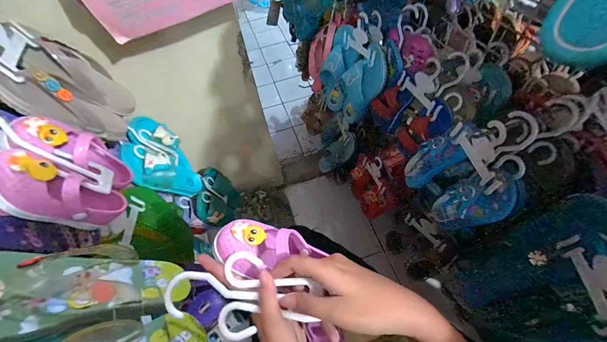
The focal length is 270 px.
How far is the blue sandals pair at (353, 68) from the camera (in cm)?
64.4
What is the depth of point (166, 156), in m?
0.640
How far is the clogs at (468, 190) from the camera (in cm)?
44.1
